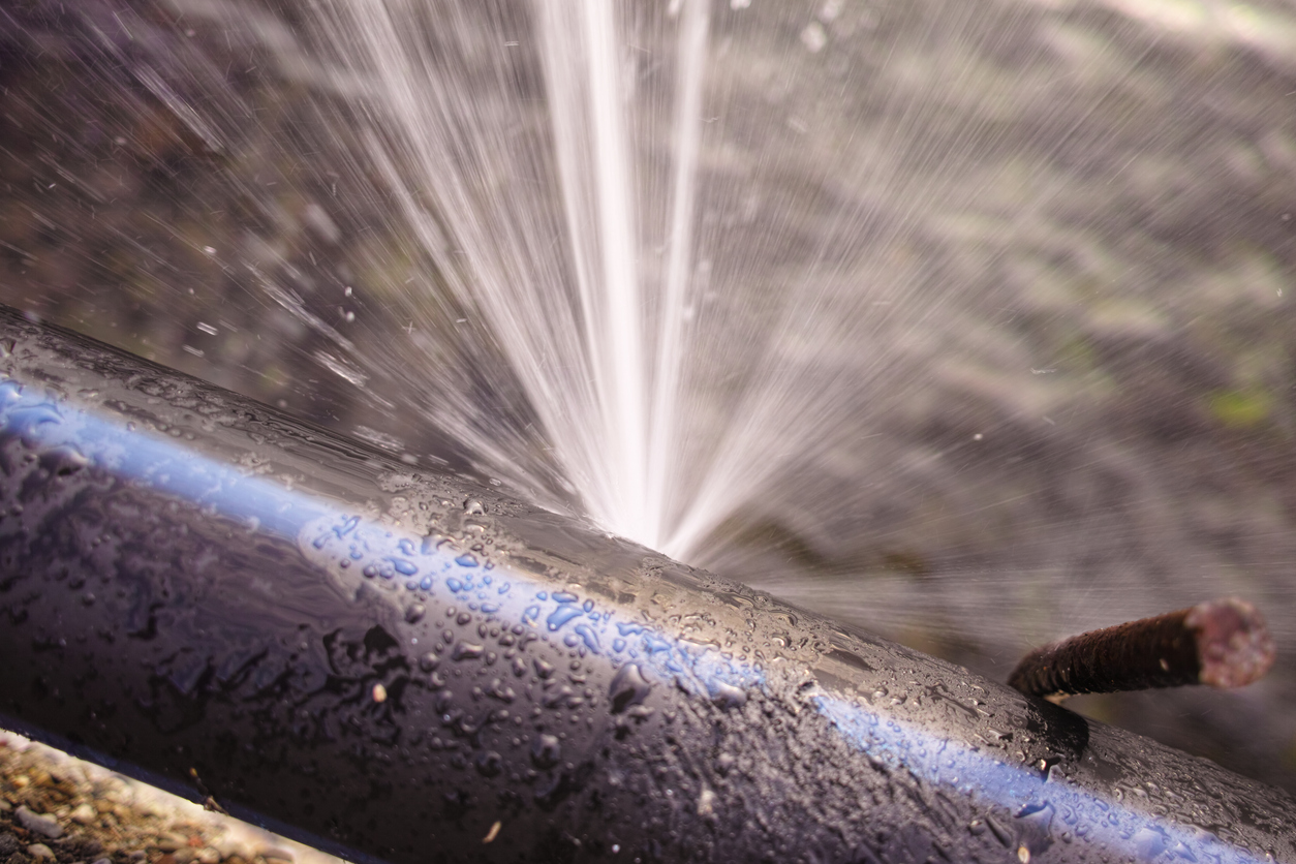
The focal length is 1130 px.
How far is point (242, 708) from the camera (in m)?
0.19
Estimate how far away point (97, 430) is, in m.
0.20
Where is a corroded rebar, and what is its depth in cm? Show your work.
Pixel: (1153, 654)
Endpoints: (1009, 678), (1268, 637)
Span in the image = √((1268 - 1009)² + (678 - 637)²) = 262 px
Actual span ≈ 4.2 cm
Distance = focal length × actual span / span in the image = 1130 × 4.2 / 262 = 18.1 cm
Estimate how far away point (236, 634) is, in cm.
19.2
